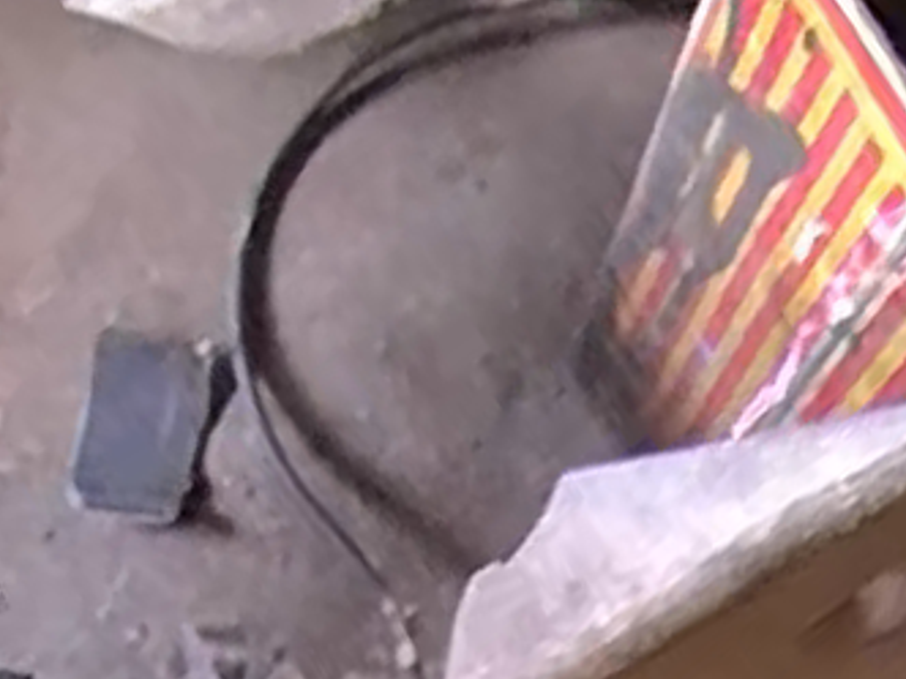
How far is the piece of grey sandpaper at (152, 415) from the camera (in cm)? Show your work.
Endpoints: (164, 335), (124, 517)
Physical size ≈ 5.4 cm
Size in pixels = sqrt((164 - 124)^2 + (517 - 335)^2) = 186 px
Focal length ≈ 1750 px
Distance = focal length * physical size / size in pixels = 1750 * 5.4 / 186 = 50.8 cm
